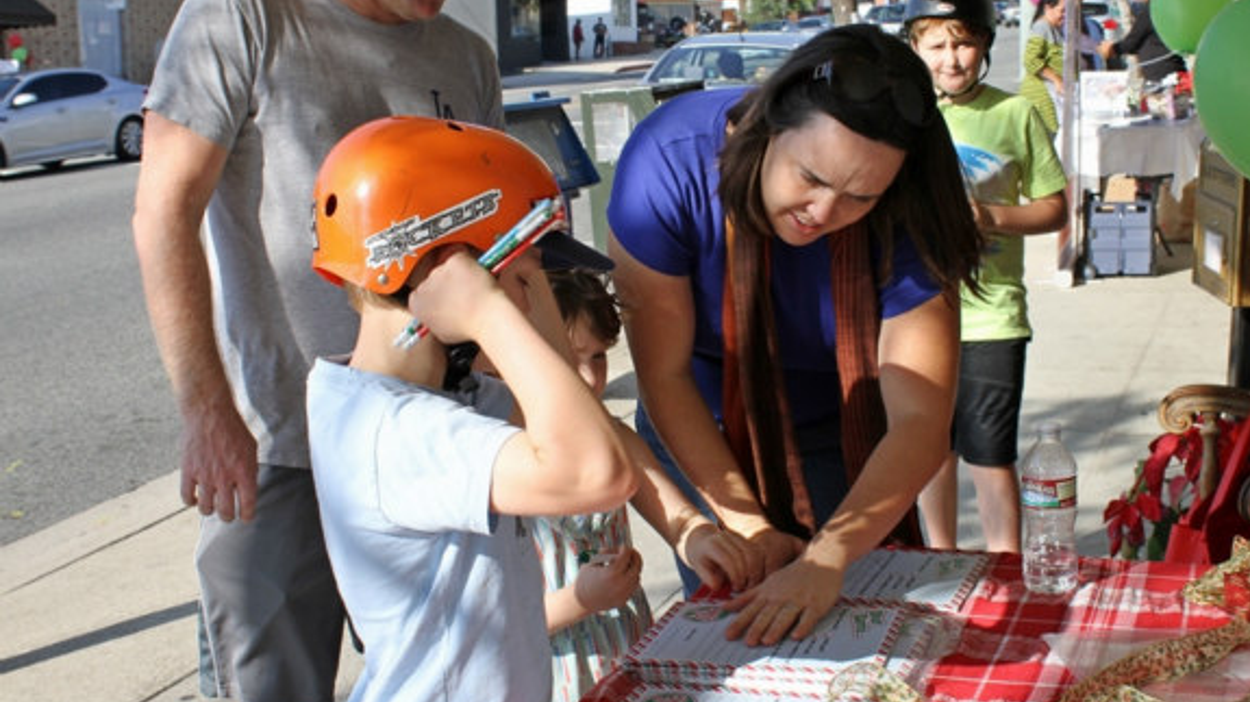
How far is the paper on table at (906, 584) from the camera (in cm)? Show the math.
Edge pixels: (847, 572), (981, 580)
Physical span ≈ 21.0 cm
Apparent span = sqrt((981 - 847)^2 + (580 - 572)^2) = 134 px
Focal length ≈ 1430 px
Distance = focal length * physical span / apparent span = 1430 * 21.0 / 134 = 224.1 cm
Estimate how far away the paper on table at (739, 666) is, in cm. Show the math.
Edge pixels: (625, 659), (912, 663)
Physical span ≈ 39.1 cm
Apparent span = sqrt((912 - 625)^2 + (663 - 659)^2) = 287 px
Distance = focal length * physical span / apparent span = 1430 * 39.1 / 287 = 194.8 cm
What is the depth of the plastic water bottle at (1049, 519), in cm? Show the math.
Edge pixels: (1048, 424), (1050, 595)
Physical span ≈ 29.4 cm
Apparent span = sqrt((1050 - 1048)^2 + (595 - 424)^2) = 171 px
Distance = focal length * physical span / apparent span = 1430 * 29.4 / 171 = 245.9 cm
